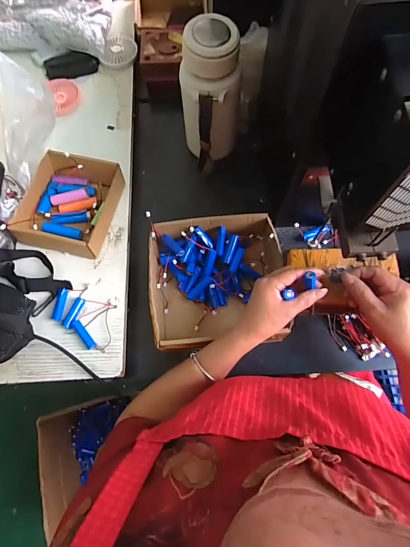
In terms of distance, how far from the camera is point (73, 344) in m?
0.484

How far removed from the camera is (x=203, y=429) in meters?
0.291

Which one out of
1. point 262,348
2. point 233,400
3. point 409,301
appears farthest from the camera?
point 262,348

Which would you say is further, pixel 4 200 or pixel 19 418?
pixel 19 418

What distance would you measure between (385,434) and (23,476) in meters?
1.342

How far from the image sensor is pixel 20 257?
0.523 m

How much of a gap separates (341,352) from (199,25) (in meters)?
0.532

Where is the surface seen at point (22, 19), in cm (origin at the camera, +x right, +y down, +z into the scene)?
(-38.8, -54.1, 67.6)

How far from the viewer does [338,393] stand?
32.7cm

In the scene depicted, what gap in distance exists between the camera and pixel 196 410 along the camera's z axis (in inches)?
12.72

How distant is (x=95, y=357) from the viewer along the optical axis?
479mm

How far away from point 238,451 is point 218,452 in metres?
0.017

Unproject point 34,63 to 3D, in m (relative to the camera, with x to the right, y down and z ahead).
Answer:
(-0.374, -0.462, 0.698)

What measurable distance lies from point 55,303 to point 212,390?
298 millimetres

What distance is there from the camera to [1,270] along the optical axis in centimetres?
50.9

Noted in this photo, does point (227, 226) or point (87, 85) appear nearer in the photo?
point (227, 226)

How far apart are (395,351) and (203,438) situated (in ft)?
0.834

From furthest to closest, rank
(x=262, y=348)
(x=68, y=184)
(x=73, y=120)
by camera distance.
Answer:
(x=73, y=120), (x=68, y=184), (x=262, y=348)

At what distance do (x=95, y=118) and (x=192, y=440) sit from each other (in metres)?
0.625

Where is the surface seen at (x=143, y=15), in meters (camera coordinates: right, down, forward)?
(-0.154, -0.642, 0.791)

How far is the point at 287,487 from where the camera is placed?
22.6 centimetres

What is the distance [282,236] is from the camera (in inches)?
23.03
